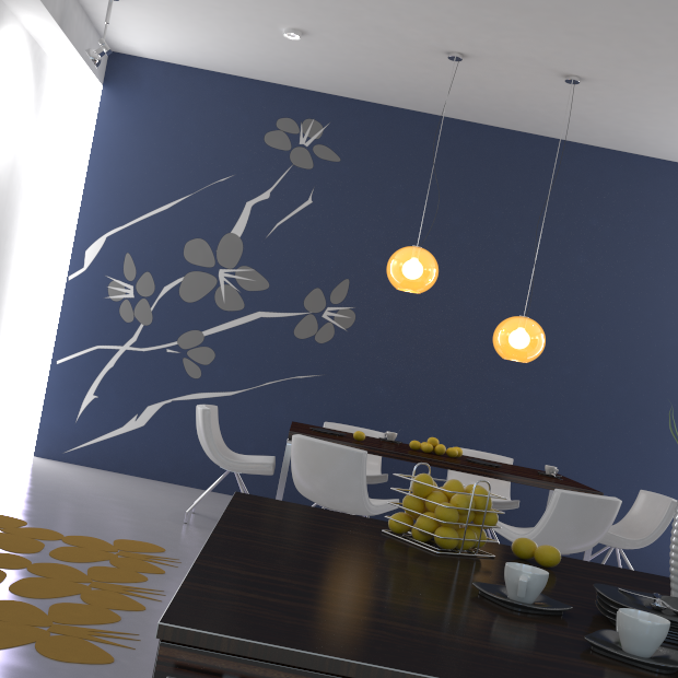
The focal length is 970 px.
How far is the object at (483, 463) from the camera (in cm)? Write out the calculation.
Opposite edges: (465, 460), (506, 464)
Actual size ≈ 27.9 cm
Size in pixels = √((506 − 465)² + (464 − 460)²) = 41 px
Distance from the camera = focal length × actual size ÷ size in pixels = 970 × 27.9 ÷ 41 = 660.1 cm
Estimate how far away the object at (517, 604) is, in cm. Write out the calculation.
Opposite edges: (472, 583), (571, 606)
Actual size ≈ 18.4 cm
Size in pixels = √((571 − 472)² + (606 − 583)²) = 102 px
Distance from the camera = focal length × actual size ÷ size in pixels = 970 × 18.4 ÷ 102 = 175.0 cm
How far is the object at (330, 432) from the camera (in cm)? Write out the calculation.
Opposite edges: (309, 431), (351, 433)
Actual size ≈ 29.0 cm
Size in pixels = √((351 − 309)² + (433 − 431)²) = 42 px
Distance from the camera = focal length × actual size ÷ size in pixels = 970 × 29.0 ÷ 42 = 669.8 cm
